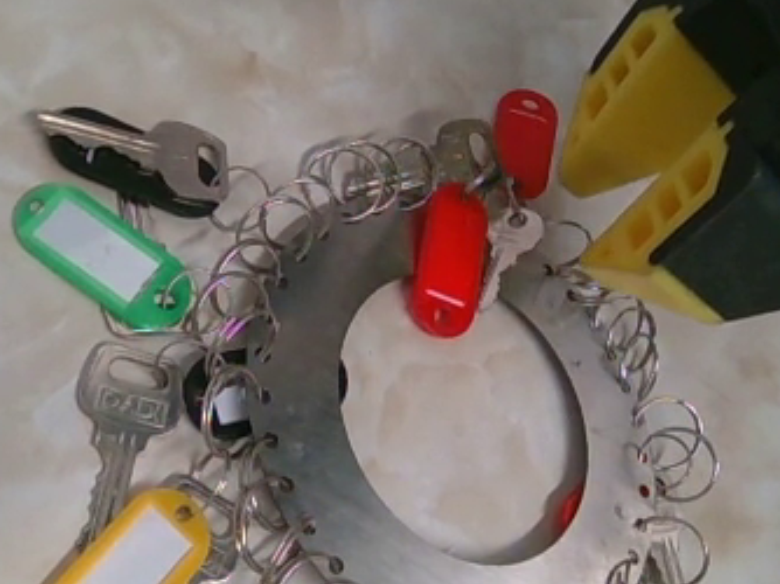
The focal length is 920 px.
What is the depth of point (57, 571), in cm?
20.0
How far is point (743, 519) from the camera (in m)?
0.306
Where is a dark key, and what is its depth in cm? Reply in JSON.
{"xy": [115, 138], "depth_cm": 24.4}
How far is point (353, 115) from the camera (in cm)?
29.2
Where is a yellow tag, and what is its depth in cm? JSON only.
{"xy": [122, 564], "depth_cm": 20.3}
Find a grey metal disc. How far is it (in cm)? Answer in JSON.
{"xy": [337, 419], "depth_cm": 24.4}
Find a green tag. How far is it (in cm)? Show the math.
Location: (99, 251)
Opposite edges: (24, 194), (183, 317)
Size in the image = √((183 - 24)² + (317 - 194)²) = 201 px
Actual size ≈ 5.0 cm
Distance from the camera = focal length × actual size / size in the image = 920 × 5.0 / 201 = 22.9 cm
